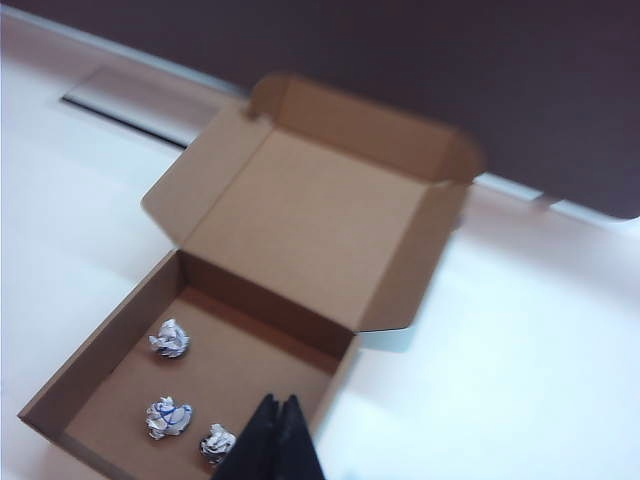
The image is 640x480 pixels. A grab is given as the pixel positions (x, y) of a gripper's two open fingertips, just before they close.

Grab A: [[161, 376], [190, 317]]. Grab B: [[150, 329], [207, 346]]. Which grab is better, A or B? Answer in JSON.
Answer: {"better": "A", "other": "blocked"}

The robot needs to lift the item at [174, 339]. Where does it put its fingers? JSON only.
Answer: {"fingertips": [[160, 365], [186, 326]]}

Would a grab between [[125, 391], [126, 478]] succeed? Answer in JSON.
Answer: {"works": false, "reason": "misses"}

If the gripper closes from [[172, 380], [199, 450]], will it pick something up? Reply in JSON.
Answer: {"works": false, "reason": "blocked"}

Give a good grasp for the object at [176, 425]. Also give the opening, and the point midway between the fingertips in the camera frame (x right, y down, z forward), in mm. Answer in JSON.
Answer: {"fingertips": [[168, 393], [176, 448]], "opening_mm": 49, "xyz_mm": [-134, 159, 400]}

